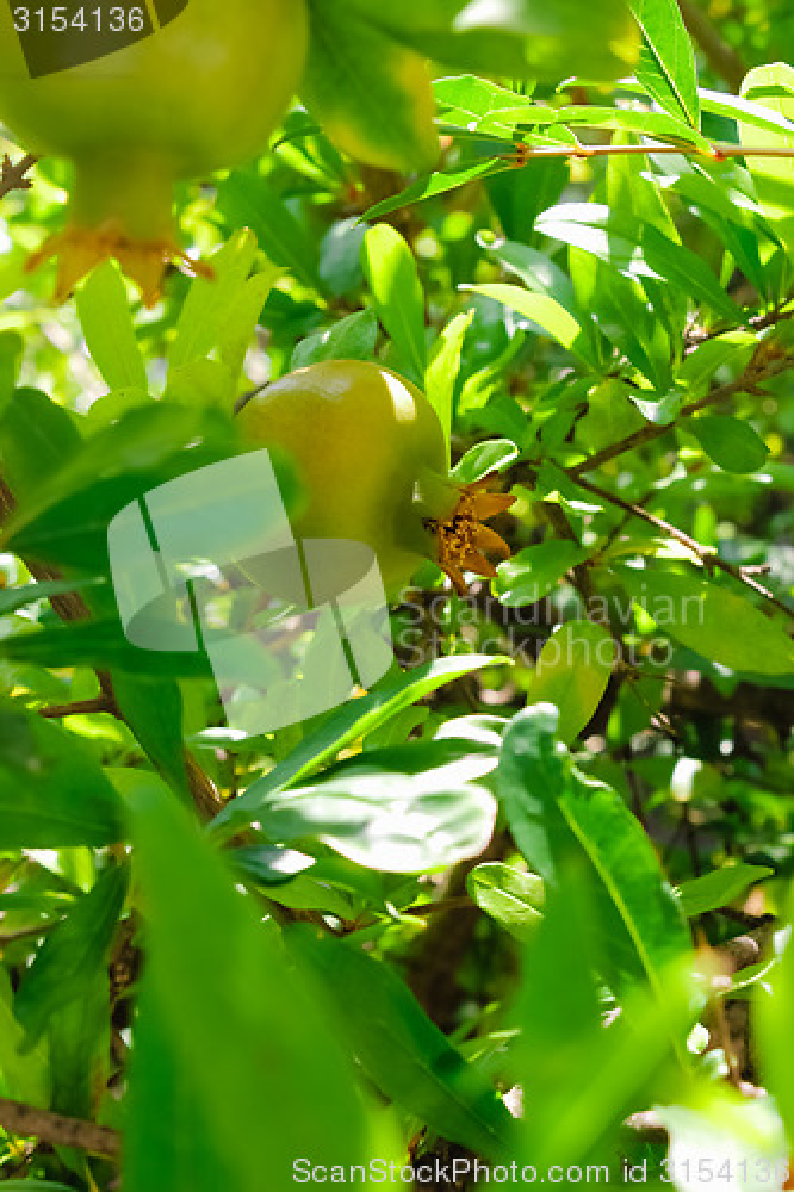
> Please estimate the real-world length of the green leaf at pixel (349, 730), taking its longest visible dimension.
That's around 3.0 inches.
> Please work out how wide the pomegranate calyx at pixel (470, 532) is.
Best guess: 1.5 inches.
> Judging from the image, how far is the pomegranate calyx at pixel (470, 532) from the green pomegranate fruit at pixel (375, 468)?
That's roughly 2.6 inches.
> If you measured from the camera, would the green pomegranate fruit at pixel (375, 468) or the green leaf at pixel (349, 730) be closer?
Pretty sure it's the green leaf.
